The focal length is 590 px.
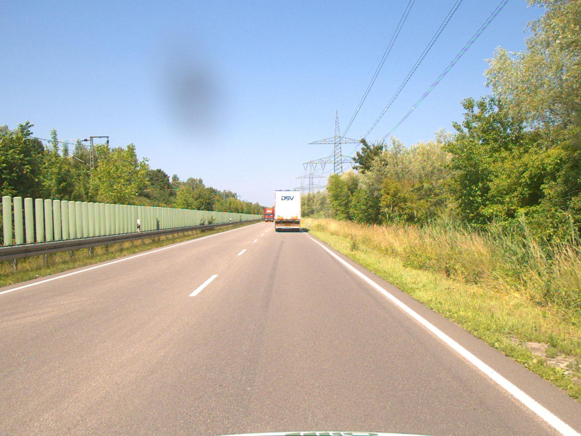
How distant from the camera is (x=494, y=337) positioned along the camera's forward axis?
722 centimetres

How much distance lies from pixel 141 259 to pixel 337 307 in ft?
41.7

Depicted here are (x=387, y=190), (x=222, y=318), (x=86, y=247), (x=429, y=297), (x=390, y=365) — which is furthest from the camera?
(x=387, y=190)

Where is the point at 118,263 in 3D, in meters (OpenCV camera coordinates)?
(-5.65, 1.42, 19.36)

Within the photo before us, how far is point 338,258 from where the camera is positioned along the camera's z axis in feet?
71.0

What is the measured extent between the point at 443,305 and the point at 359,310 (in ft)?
4.76

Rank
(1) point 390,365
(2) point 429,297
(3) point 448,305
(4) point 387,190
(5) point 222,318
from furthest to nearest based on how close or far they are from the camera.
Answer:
(4) point 387,190, (2) point 429,297, (3) point 448,305, (5) point 222,318, (1) point 390,365

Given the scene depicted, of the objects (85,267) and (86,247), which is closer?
(85,267)

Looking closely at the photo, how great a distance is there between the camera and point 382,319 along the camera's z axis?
343 inches

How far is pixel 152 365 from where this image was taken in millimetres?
6099

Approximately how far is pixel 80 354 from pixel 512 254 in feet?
30.1

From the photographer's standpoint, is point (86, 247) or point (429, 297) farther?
point (86, 247)

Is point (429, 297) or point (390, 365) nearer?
point (390, 365)

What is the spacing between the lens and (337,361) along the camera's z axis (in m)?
6.24

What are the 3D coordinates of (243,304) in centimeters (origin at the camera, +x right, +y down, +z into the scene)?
(-83, 144, 1031)

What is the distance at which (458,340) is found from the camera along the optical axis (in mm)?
7248

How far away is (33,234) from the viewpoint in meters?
16.5

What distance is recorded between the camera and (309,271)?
639 inches

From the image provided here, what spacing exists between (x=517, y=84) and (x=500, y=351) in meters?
12.9

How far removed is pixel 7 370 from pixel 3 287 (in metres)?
7.98

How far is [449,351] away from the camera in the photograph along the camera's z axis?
6.70m

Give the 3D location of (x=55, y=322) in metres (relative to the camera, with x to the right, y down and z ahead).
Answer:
(-3.37, 1.43, 8.49)

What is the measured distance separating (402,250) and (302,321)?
45.7ft
